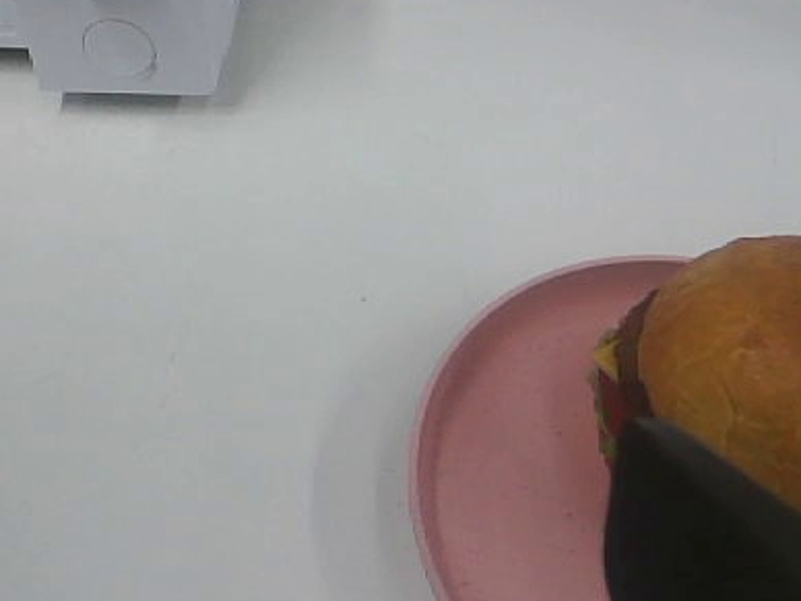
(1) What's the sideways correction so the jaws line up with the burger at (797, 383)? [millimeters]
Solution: 145 right
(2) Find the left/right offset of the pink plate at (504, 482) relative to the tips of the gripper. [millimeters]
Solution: 78 right
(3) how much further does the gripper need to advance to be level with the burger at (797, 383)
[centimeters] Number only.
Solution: 15.5
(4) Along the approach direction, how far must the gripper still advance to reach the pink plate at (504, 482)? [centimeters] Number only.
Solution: 20.9
